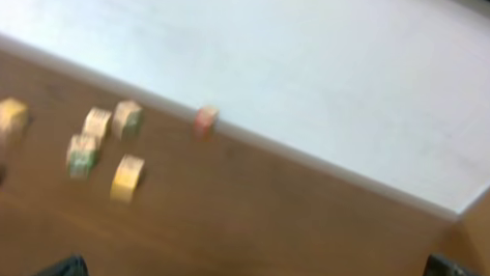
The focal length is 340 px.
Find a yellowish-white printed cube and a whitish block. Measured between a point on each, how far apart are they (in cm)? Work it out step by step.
Yellowish-white printed cube: at (9, 115), depth ~ 45.8 cm
Whitish block: at (130, 169), depth ~ 46.6 cm
Difference in the image plane ~ 18.0 cm
Depth difference = 46.6 - 45.8 = 0.8 cm
Straight-line distance = sqrt(difference in the image plane**2 + depth difference**2) = sqrt(18.0**2 + 0.8**2) = 18.0 cm
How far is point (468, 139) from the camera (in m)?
0.66
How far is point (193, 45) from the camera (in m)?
0.61
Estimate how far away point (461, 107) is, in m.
0.63
